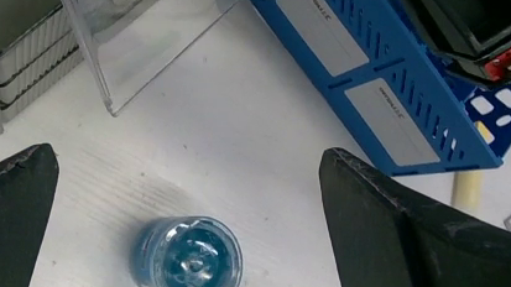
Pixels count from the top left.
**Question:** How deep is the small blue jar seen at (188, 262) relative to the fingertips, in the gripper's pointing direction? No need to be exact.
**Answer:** Roughly 0.04 meters ahead of the tips.

